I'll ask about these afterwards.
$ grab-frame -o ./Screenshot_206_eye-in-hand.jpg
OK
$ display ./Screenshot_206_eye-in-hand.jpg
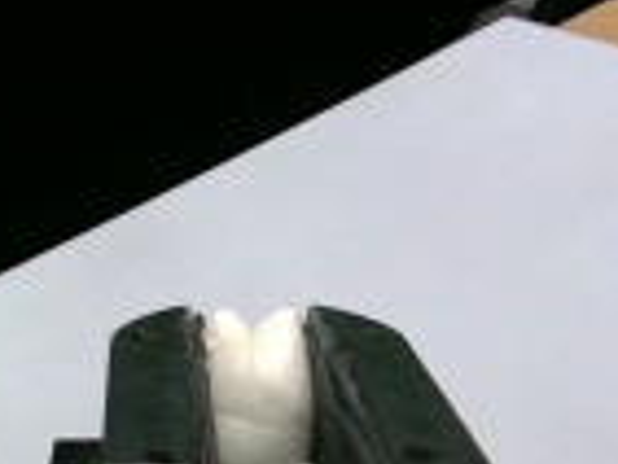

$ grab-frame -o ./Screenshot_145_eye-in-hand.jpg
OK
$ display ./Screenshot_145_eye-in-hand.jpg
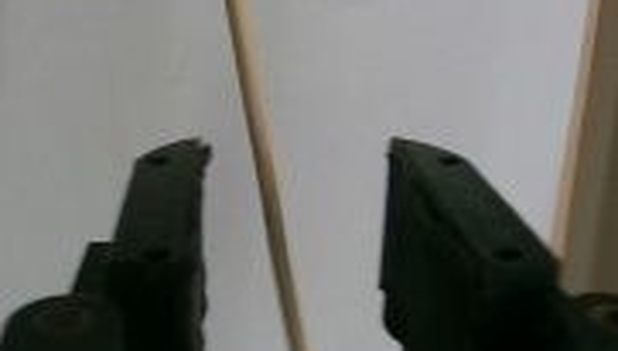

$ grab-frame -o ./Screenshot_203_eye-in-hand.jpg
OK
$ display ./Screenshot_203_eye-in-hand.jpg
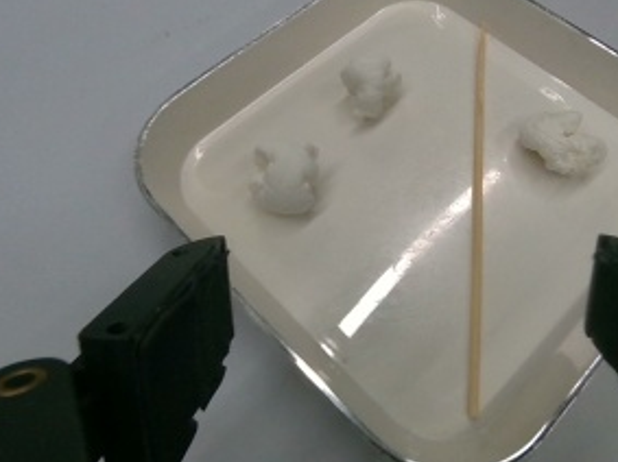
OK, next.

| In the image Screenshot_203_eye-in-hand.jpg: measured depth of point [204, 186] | 16.8 cm |
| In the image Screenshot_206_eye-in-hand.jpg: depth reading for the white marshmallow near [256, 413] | 9.2 cm |
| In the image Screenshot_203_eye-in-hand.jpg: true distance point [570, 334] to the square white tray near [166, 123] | 14.4 cm |
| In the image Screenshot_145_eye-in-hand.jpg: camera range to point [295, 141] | 22.8 cm |
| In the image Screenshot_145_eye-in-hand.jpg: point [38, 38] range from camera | 14.8 cm |
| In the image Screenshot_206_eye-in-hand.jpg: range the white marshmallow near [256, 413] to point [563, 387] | 27.0 cm |
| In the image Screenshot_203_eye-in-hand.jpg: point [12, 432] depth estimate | 5.5 cm |
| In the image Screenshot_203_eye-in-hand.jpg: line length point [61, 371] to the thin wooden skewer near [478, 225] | 12.5 cm |
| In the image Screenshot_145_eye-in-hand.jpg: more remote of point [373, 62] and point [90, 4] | point [373, 62] |
